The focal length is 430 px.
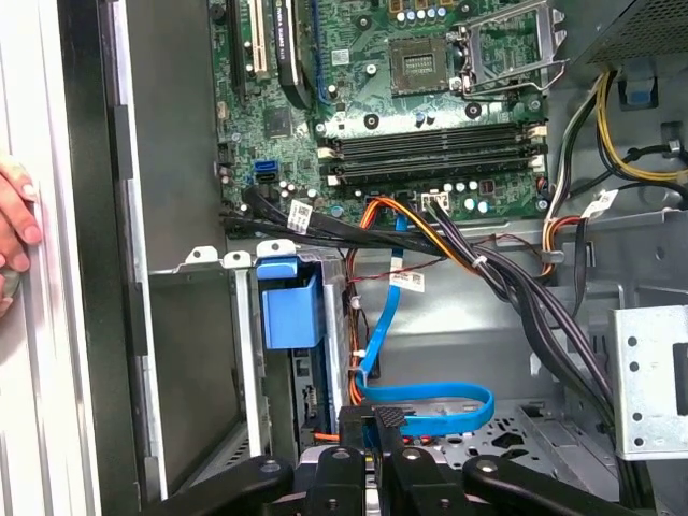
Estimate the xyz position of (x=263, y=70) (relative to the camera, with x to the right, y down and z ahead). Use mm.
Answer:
(-57, -143, 315)

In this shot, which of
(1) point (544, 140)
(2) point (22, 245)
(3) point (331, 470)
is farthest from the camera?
(2) point (22, 245)

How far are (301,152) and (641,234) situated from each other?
0.742 ft

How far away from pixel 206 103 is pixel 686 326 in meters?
0.315

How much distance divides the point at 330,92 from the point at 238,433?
0.256 metres

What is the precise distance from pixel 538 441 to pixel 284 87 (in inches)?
10.97

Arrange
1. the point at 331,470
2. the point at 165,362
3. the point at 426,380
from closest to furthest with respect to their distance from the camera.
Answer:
the point at 331,470 < the point at 165,362 < the point at 426,380

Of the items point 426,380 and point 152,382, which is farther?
point 426,380

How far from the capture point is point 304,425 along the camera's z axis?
0.192 metres

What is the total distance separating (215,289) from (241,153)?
10.7 cm

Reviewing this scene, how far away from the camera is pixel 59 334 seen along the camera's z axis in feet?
1.227

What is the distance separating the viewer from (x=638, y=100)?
30.9 cm

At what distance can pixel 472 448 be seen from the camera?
0.910ft

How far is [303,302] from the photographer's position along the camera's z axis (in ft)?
0.612

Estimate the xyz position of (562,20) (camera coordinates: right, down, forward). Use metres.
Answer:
(0.146, -0.159, 0.278)

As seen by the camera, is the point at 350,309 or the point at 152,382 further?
the point at 350,309

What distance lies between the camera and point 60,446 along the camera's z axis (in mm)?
376

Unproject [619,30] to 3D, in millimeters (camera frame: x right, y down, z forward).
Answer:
(155, -129, 235)

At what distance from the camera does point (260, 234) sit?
0.329 meters

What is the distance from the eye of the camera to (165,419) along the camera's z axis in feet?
0.722

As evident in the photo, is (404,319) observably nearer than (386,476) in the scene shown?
No

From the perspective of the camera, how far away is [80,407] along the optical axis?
374 millimetres

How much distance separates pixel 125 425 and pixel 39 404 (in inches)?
10.77
